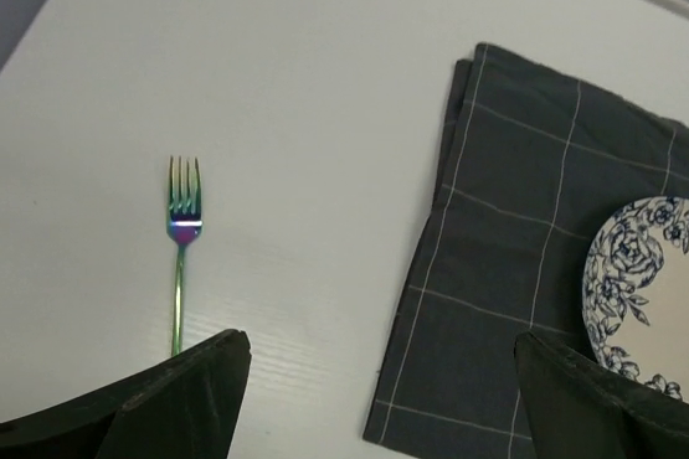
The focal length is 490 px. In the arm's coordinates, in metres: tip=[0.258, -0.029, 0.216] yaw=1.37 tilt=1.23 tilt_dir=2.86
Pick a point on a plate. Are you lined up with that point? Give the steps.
Plate: pixel (688, 309)
Where the gripper would land if it went straight down: (324, 399)
Gap right in the image ≈ 0.311 m
Gap up in the image ≈ 0.083 m
Image right, in the arm's axes = (cos(yaw), sin(yaw)) = (cos(1.37), sin(1.37)) = (0.199, 0.980)
Image up, in the arm's axes = (-sin(yaw), cos(yaw)) = (-0.980, 0.199)
Move = gap right * image right + gap up * image up = 0.311 * (0.199, 0.980) + 0.083 * (-0.980, 0.199) = (-0.019, 0.321) m
Target = tip + move = (0.258, -0.029) + (-0.019, 0.321) = (0.239, 0.292) m
Length of the move = sqrt((-0.019)^2 + 0.321^2) = 0.322 m
Lined up (within 0.02 m)? 0.322 >= 0.02, so no
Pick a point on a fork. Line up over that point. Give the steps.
Fork: pixel (183, 225)
Where the gripper would land if it went straight down: (324, 399)
Gap right in the image ≈ -0.107 m
Gap up in the image ≈ 0.118 m
Image right, in the arm's axes = (cos(yaw), sin(yaw)) = (cos(1.37), sin(1.37)) = (0.199, 0.980)
Image up, in the arm's axes = (-sin(yaw), cos(yaw)) = (-0.980, 0.199)
Move = gap right * image right + gap up * image up = -0.107 * (0.199, 0.980) + 0.118 * (-0.980, 0.199) = (-0.137, -0.081) m
Target = tip + move = (0.258, -0.029) + (-0.137, -0.081) = (0.121, -0.110) m
Length of the move = sqrt((-0.137)^2 + (-0.081)^2) = 0.159 m
Lined up to begin with (within 0.02 m)? 0.159 >= 0.02, so no
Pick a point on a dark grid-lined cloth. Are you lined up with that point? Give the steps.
Dark grid-lined cloth: pixel (548, 153)
Where the gripper would land if it went straight down: (324, 399)
Gap right in the image ≈ 0.185 m
Gap up in the image ≈ 0.216 m
Image right, in the arm's axes = (cos(yaw), sin(yaw)) = (cos(1.37), sin(1.37)) = (0.199, 0.980)
Image up, in the arm's axes = (-sin(yaw), cos(yaw)) = (-0.980, 0.199)
Move = gap right * image right + gap up * image up = 0.185 * (0.199, 0.980) + 0.216 * (-0.980, 0.199) = (-0.175, 0.224) m
Target = tip + move = (0.258, -0.029) + (-0.175, 0.224) = (0.083, 0.195) m
Length of the move = sqrt((-0.175)^2 + 0.224^2) = 0.284 m
Lined up (within 0.02 m)? 0.284 >= 0.02, so no
